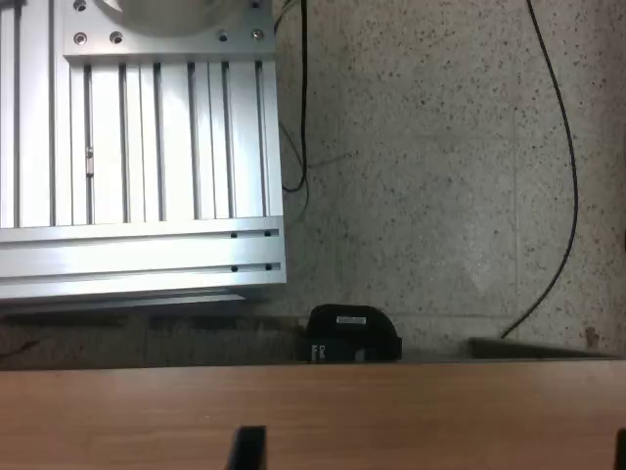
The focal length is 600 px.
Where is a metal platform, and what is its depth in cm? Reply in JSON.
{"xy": [140, 159], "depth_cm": 54.7}
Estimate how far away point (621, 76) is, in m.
1.439
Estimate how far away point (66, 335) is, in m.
1.251
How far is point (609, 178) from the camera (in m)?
1.405
